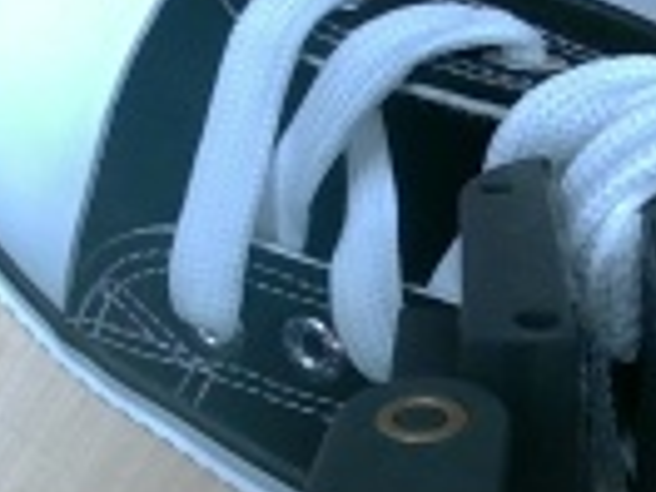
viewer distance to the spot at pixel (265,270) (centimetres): 14.8
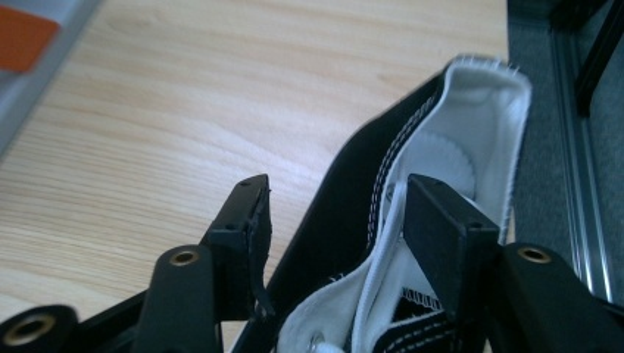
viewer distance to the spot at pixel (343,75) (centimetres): 19.6
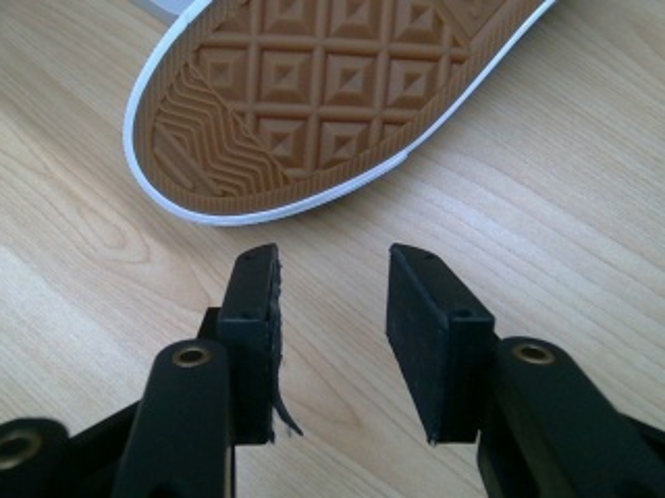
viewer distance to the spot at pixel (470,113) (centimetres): 22.0
